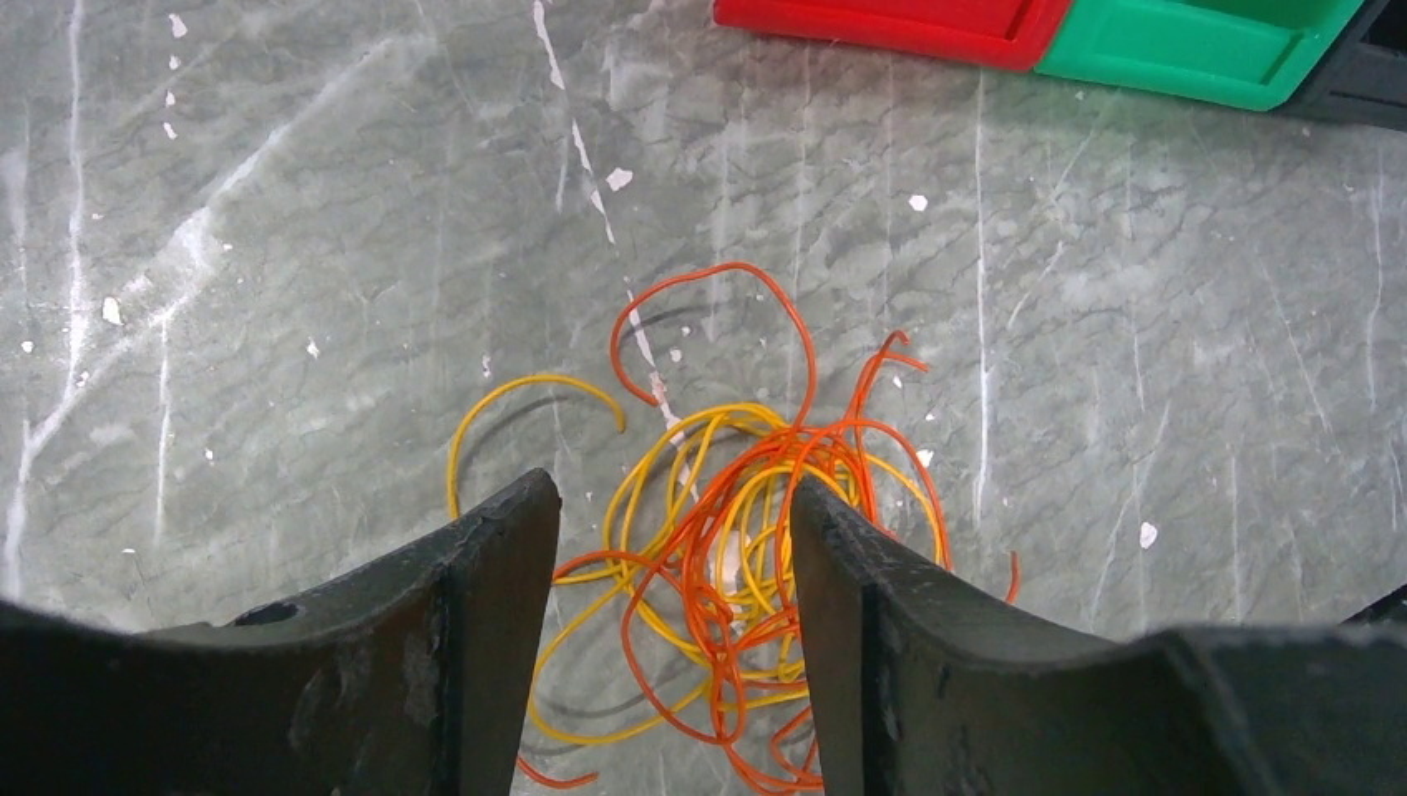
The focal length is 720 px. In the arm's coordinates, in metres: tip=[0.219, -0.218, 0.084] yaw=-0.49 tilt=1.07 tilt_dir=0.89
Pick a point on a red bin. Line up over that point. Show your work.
Red bin: pixel (984, 32)
Going straight down, the gripper lands at: (602, 494)
Error right in the image: about 0.118 m
Error up in the image: about 0.156 m
Image right, in the arm's axes = (cos(yaw), sin(yaw)) = (cos(-0.49), sin(-0.49)) = (0.882, -0.471)
Image up, in the arm's axes = (-sin(yaw), cos(yaw)) = (0.471, 0.882)
Move = error right * image right + error up * image up = 0.118 * (0.882, -0.471) + 0.156 * (0.471, 0.882) = (0.178, 0.082) m
Target = tip + move = (0.219, -0.218) + (0.178, 0.082) = (0.397, -0.136) m
Length of the move = sqrt(0.178^2 + 0.082^2) = 0.196 m
Lined up before moving (within 0.02 m)? 0.196 >= 0.02, so no
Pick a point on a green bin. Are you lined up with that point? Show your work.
Green bin: pixel (1218, 50)
Going straight down, the gripper lands at: (602, 494)
Error right in the image: about 0.218 m
Error up in the image: about 0.166 m
Image right, in the arm's axes = (cos(yaw), sin(yaw)) = (cos(-0.49), sin(-0.49)) = (0.882, -0.471)
Image up, in the arm's axes = (-sin(yaw), cos(yaw)) = (0.471, 0.882)
Move = error right * image right + error up * image up = 0.218 * (0.882, -0.471) + 0.166 * (0.471, 0.882) = (0.270, 0.044) m
Target = tip + move = (0.219, -0.218) + (0.270, 0.044) = (0.489, -0.174) m
Length of the move = sqrt(0.270^2 + 0.044^2) = 0.274 m
Lined up (within 0.02 m)? 0.274 >= 0.02, so no
